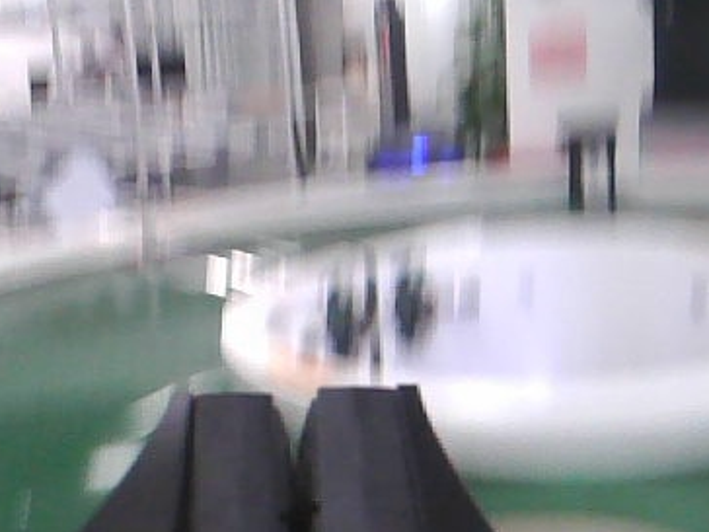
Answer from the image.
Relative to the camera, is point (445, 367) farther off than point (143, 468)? Yes
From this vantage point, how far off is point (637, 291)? Around 45.6 in
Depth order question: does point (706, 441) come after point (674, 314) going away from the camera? No
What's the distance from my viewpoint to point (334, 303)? Around 41.9 in
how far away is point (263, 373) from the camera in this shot Around 29.4 in
